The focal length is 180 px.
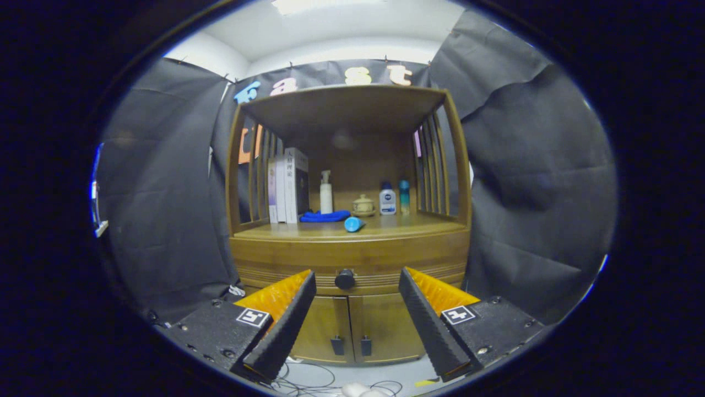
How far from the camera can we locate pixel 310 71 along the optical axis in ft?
3.453

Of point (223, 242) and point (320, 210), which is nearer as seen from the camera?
point (320, 210)

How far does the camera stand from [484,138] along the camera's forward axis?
698 mm

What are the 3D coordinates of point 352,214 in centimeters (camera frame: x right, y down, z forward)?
(-1.9, 5.4, 64.0)

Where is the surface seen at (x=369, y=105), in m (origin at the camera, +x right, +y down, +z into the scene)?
(0.033, -0.308, 0.427)

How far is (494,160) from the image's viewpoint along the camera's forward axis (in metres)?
0.652

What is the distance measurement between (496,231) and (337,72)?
5.466 ft

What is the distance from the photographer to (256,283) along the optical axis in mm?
325

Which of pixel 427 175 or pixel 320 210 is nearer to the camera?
pixel 427 175

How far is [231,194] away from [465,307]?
459mm

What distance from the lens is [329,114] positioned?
475mm

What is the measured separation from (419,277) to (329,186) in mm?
557

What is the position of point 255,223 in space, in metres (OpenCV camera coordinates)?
(-0.292, 0.071, 0.443)

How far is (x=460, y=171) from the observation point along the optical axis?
1.125 ft

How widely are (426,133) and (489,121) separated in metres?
0.508

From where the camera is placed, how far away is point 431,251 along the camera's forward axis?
32.4 cm

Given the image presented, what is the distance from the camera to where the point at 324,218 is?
0.541 meters

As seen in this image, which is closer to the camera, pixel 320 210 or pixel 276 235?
pixel 276 235

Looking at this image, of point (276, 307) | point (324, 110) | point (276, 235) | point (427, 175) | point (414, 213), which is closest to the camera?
point (276, 307)

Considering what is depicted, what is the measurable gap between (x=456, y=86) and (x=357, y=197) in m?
1.097

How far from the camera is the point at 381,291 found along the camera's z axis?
0.323 meters

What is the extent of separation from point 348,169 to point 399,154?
0.212m

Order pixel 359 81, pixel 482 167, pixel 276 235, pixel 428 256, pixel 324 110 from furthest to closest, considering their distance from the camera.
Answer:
1. pixel 359 81
2. pixel 482 167
3. pixel 324 110
4. pixel 276 235
5. pixel 428 256
